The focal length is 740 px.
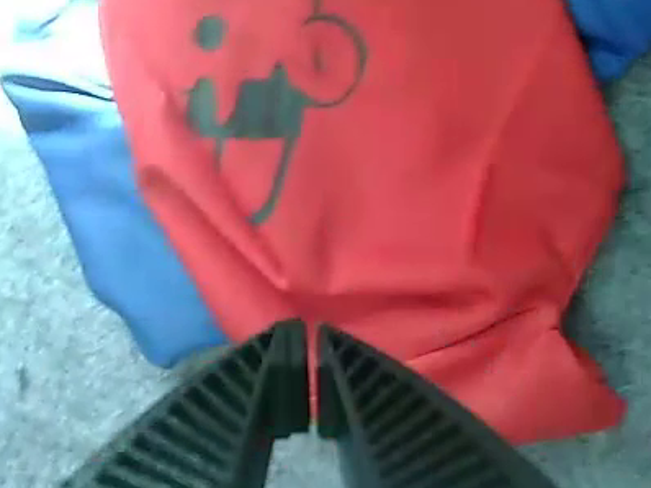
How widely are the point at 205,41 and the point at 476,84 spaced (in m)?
0.082

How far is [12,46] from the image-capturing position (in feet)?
0.832

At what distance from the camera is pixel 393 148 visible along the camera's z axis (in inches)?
8.64

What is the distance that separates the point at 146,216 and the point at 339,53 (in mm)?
81

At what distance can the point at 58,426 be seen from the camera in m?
0.278

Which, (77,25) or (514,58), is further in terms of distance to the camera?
(77,25)

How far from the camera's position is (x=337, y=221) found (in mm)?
216

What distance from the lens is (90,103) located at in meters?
0.245

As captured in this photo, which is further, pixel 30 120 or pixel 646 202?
pixel 30 120

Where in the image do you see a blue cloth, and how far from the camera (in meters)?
(118,233), 0.242 meters

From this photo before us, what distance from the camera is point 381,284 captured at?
21.5 centimetres

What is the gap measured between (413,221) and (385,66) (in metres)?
0.047

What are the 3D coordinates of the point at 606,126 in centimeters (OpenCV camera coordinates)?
(8.5, -3.5, 22.0)

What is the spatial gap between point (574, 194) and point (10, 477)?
0.740ft

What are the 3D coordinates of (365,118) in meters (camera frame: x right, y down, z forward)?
(0.012, -0.038, 0.220)

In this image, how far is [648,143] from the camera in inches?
9.04

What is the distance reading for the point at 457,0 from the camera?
215 mm

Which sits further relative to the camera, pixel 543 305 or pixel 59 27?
pixel 59 27
